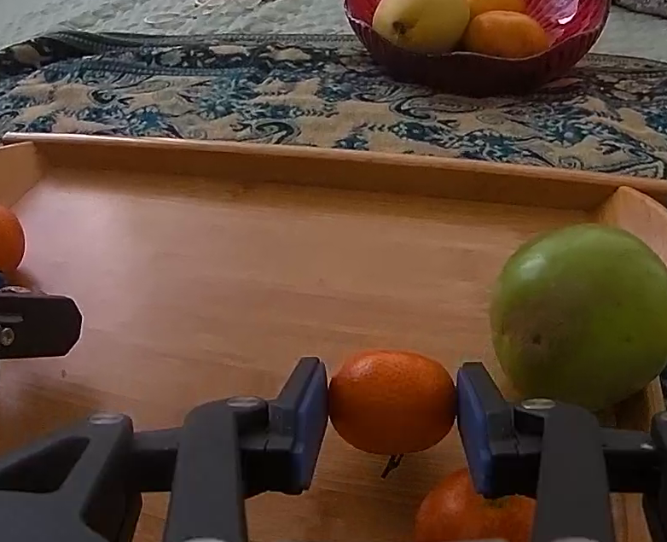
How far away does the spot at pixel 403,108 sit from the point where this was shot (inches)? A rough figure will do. The depth is 16 inches.
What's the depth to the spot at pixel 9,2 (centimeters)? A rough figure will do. Looks like 96 centimeters.
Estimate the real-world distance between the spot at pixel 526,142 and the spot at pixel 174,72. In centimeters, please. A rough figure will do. It comes to 29 centimeters.
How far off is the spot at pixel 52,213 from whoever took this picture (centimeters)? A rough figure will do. It's 31 centimeters away.
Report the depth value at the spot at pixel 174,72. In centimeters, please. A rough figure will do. About 49 centimeters from the camera.
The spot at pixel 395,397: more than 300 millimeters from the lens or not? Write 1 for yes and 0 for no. 0
